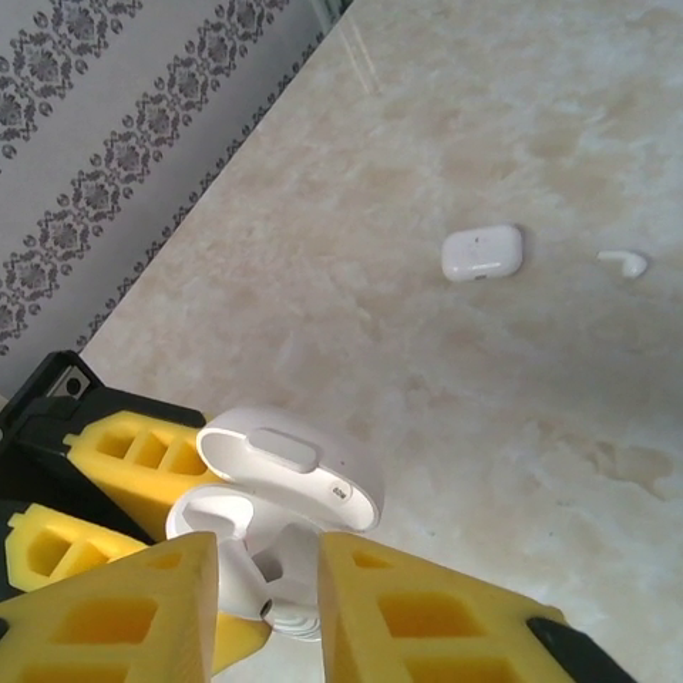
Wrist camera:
Prompt: If someone behind the camera can't find the white earbud @ (632, 262), should I say check to the left or right of the lid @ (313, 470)?
1. left
2. right
Response: 2.

Prompt: In a camera frame with z pointing forward, is the z-offset from the lid to the white earbud @ (632, 262) positive or negative?
1. positive
2. negative
Response: 1.

Prompt: Plotting raw top-origin pixel (x, y) centers on a standard y-up chart, which point sits nearer the chart's bottom, the lid or the white earbud @ (632, 262)?
1. the lid
2. the white earbud
Response: 2.

Prompt: Nudging the white earbud @ (632, 262) sideways with fingers on its right side in the camera's view: toward the gripper or away from the gripper?
1. toward the gripper
2. away from the gripper
Response: 1.

Prompt: Comparing closeness to the camera, which of these claims is a mistake: the white earbud @ (632, 262) is nearer or the lid is nearer?
1. the lid is nearer
2. the white earbud is nearer
Response: 2.

